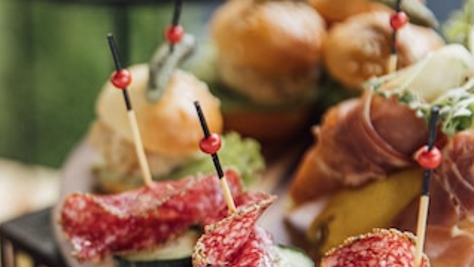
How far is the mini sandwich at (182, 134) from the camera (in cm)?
88.5
